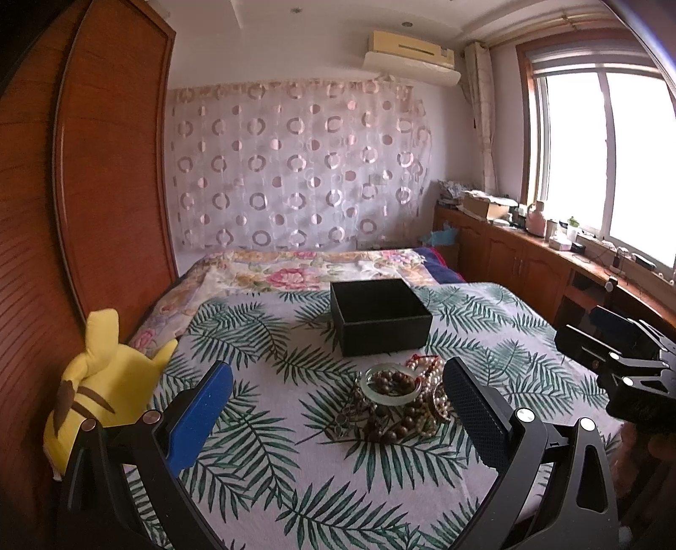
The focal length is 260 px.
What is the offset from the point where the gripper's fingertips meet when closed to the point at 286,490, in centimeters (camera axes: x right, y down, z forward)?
(-4.6, 14.7, 4.7)

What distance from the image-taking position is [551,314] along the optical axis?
1088 millimetres

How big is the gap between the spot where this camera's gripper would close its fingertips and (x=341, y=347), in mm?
227

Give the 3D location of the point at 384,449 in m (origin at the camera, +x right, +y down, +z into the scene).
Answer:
(0.047, 0.161, 0.222)

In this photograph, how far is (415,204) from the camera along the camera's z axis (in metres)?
2.21

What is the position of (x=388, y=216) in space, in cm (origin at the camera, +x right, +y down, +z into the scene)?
(45.0, -62.9, 222.3)

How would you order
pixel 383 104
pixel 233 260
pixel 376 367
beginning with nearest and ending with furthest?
1. pixel 376 367
2. pixel 233 260
3. pixel 383 104

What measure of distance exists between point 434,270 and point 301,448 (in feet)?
4.26

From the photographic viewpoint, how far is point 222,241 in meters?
2.08

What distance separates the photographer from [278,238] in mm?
2171

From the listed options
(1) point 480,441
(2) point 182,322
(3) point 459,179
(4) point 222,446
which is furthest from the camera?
(3) point 459,179

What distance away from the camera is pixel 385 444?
0.740 ft

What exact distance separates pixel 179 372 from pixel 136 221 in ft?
3.02

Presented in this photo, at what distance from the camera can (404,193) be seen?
2153 millimetres

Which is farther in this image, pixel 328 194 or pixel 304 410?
pixel 328 194

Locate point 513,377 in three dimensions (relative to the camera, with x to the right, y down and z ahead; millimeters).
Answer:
(250, 127, 294)

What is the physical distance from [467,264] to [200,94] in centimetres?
262.4

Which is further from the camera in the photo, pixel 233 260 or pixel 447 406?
pixel 233 260

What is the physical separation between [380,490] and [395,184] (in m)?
2.26

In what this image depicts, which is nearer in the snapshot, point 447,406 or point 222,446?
point 222,446

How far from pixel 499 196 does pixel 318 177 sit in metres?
1.56

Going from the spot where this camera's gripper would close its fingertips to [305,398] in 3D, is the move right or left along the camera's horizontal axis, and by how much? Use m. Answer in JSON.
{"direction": "left", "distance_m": 0.037}

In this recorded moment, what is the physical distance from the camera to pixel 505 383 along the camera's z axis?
286mm

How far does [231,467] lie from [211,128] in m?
2.28

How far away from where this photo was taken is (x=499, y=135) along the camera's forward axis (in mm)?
1651

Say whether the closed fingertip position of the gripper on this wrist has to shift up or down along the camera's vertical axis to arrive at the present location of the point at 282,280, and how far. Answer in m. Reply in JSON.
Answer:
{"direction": "up", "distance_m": 0.071}

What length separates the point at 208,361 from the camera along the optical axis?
0.33 meters
